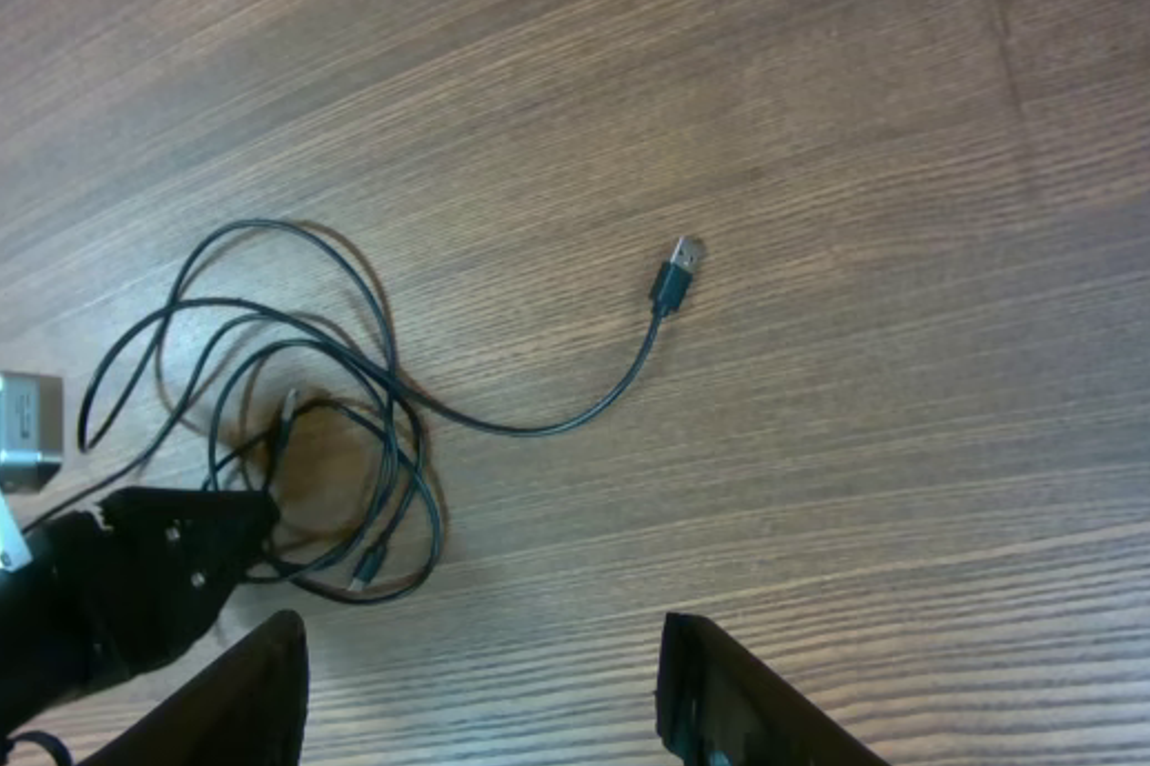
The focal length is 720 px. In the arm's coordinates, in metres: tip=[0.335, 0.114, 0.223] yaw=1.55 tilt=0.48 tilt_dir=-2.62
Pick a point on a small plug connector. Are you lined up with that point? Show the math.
Small plug connector: at (676, 271)
Spot straight below the gripper: (634, 451)
Error right in the image ≈ 0.017 m
Error up in the image ≈ 0.078 m
Image right, in the arm's axes = (cos(yaw), sin(yaw)) = (cos(1.55), sin(1.55)) = (0.021, 1.000)
Image up, in the arm's axes = (-sin(yaw), cos(yaw)) = (-1.000, 0.021)
Move = error right * image right + error up * image up = 0.017 * (0.021, 1.000) + 0.078 * (-1.000, 0.021) = (-0.078, 0.019) m
New position = tip + move = (0.335, 0.114) + (-0.078, 0.019) = (0.257, 0.133) m
Distance to move = sqrt((-0.078)^2 + 0.019^2) = 0.080 m
Lined up (within 0.02 m)? 0.080 >= 0.02, so no
